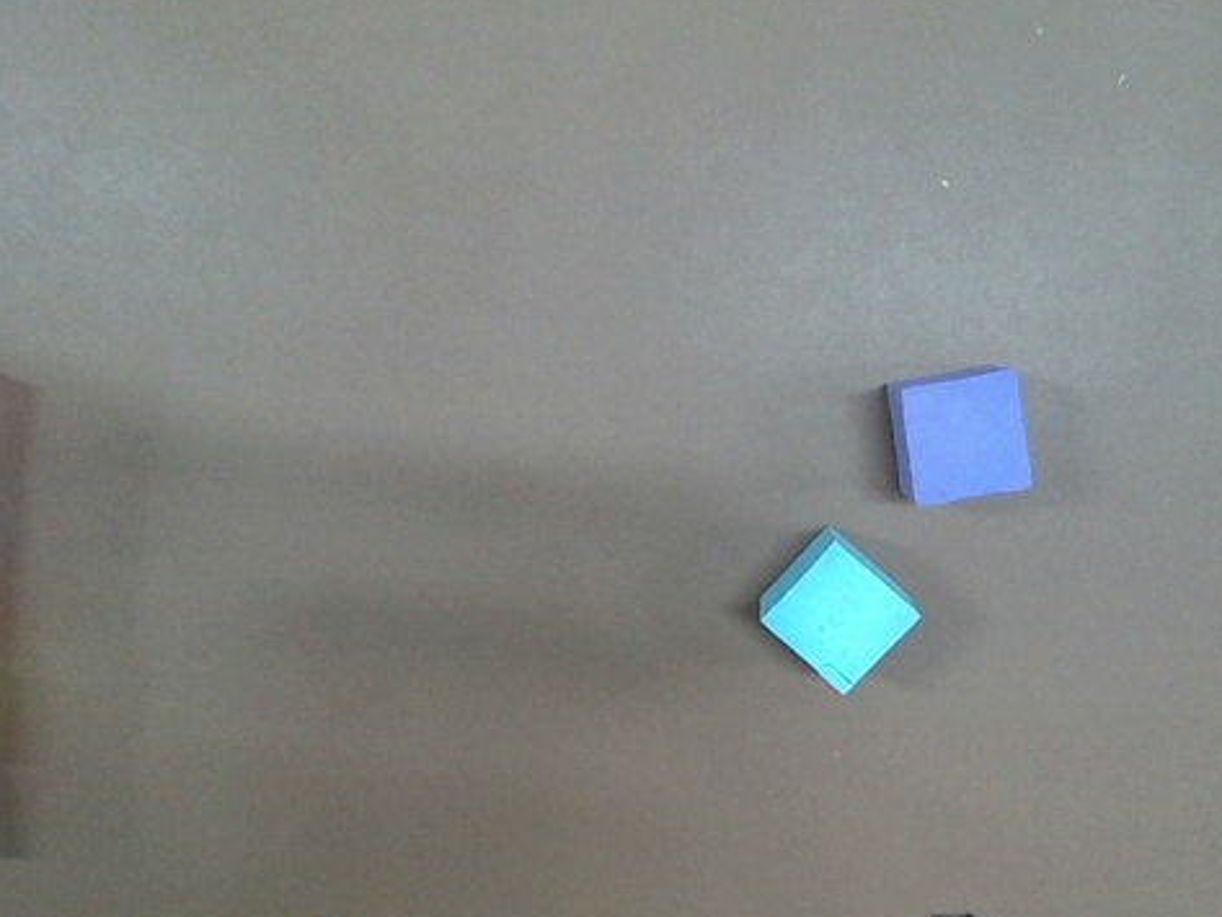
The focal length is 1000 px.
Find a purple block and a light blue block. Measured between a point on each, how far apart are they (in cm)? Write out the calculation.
Purple block: pixel (959, 422), depth ≈ 49.9 cm
Light blue block: pixel (833, 608), depth ≈ 52.4 cm
Gap across the image ≈ 11.1 cm
Depth gap = 52.4 - 49.9 = 2.5 cm
Distance = sqrt(gap across the image^2 + depth gap^2) = sqrt(11.1^2 + 2.5^2) = 11.4 cm
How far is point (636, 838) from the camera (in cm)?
61.3
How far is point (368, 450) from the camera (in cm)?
58.0
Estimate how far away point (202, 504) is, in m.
0.593
